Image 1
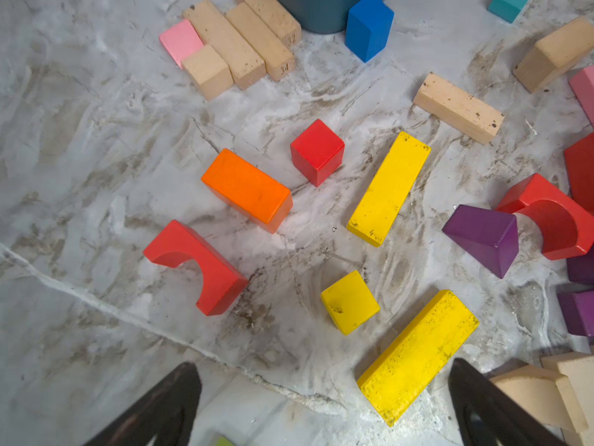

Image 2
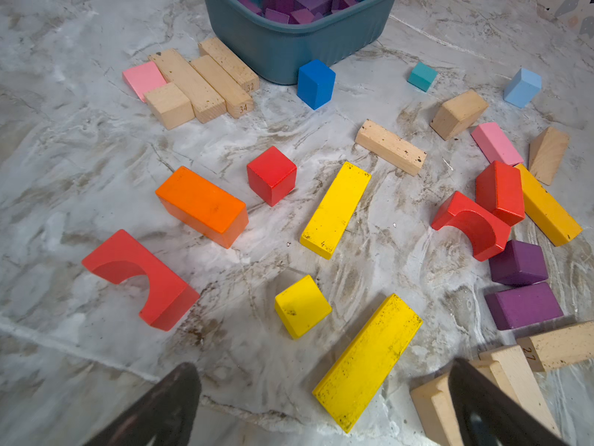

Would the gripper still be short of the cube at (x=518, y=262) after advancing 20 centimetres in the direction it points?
no

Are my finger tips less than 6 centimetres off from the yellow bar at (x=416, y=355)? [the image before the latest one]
no

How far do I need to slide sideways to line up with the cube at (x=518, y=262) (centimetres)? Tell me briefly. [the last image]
16.1 centimetres right, approximately.

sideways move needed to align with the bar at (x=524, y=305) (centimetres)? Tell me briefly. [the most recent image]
16.7 centimetres right or so.

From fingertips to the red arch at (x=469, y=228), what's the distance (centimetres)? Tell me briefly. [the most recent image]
20.5 centimetres from the fingertips.

